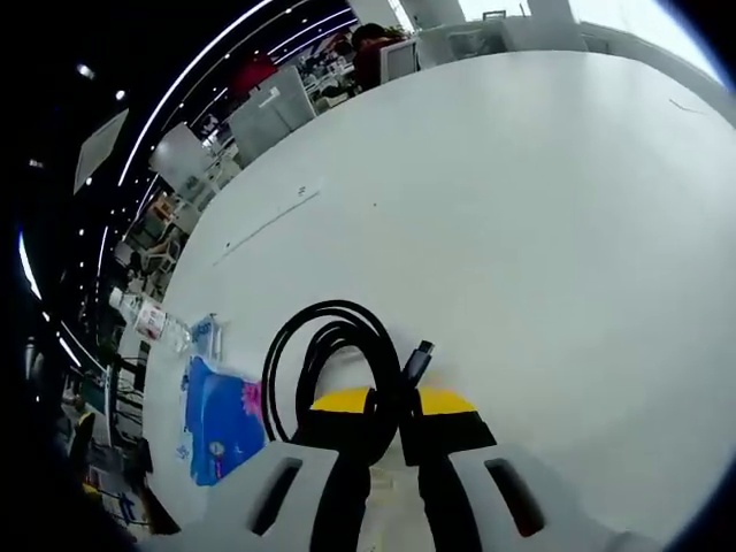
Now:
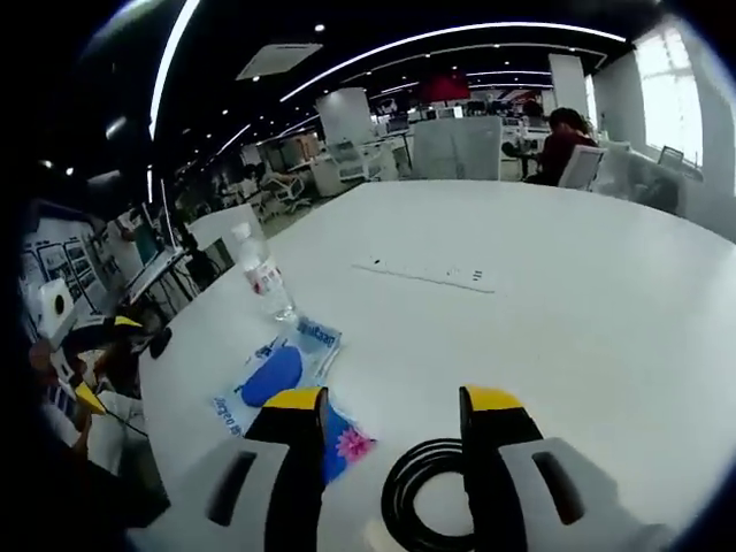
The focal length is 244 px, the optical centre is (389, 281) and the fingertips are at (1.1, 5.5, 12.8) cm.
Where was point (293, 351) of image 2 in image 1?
[197, 360]
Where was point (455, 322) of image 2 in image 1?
[296, 236]
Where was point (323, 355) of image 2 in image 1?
[210, 342]
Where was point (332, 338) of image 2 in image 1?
[208, 324]
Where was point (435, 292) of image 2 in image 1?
[275, 228]
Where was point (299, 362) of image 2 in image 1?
[203, 364]
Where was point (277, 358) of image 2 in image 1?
[191, 375]
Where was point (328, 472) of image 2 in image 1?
[248, 428]
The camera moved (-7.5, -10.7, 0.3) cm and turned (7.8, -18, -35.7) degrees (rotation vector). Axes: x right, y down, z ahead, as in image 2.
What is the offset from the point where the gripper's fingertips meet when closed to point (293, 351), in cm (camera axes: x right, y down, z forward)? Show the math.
Same point in image 1: (197, 360)
Lens distortion: too large to triangulate
Depth ≈ 32.3 cm
Right of the camera ≈ -13.9 cm
Down from the camera ≈ 10.1 cm
Offset = (right, down, depth) − fingertips = (-13.9, 10.1, 32.3) − (1.1, 5.5, 12.8) = (-15.0, 4.6, 19.5) cm
Would closing now pinch that exact spot? no
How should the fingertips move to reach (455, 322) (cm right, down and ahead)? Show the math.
Same point in image 1: (296, 236)
Lens distortion: too large to triangulate
Depth ≈ 32.3 cm
Right of the camera ≈ 9.1 cm
Down from the camera ≈ 5.6 cm
Offset = (right, down, depth) − fingertips = (9.1, 5.6, 32.3) − (1.1, 5.5, 12.8) = (8.0, 0.1, 19.5) cm
Would closing now pinch that exact spot? no
